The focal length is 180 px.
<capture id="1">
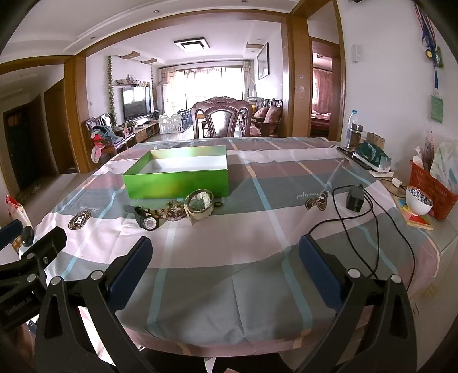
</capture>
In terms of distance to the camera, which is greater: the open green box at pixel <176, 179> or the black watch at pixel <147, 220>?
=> the open green box
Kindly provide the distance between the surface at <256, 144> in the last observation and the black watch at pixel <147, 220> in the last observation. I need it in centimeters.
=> 66 cm
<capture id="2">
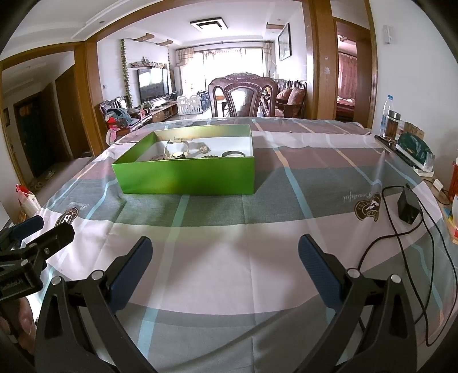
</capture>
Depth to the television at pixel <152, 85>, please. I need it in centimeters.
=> 397 cm
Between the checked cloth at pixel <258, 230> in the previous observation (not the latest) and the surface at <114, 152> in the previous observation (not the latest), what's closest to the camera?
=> the checked cloth at pixel <258, 230> in the previous observation (not the latest)
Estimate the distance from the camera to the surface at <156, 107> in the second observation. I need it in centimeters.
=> 398 cm
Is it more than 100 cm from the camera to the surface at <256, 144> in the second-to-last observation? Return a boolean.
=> false
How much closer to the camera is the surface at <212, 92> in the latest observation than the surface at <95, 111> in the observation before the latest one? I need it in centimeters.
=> 161 cm
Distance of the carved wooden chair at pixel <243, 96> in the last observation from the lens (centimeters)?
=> 103 cm
